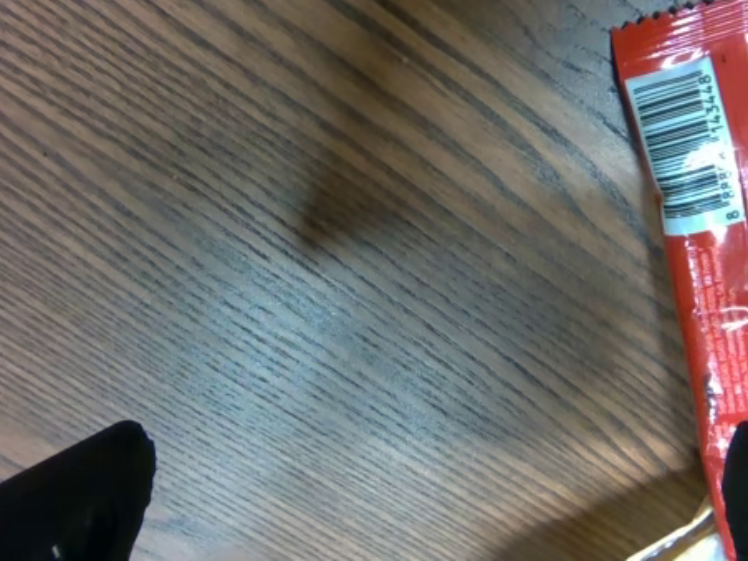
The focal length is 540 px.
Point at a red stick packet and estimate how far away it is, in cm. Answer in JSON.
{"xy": [714, 62], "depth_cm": 10.0}
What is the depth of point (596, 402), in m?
0.136
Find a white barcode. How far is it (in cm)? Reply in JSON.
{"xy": [684, 131], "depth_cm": 10.4}
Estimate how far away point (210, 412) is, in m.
0.148
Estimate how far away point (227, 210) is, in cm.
12.5
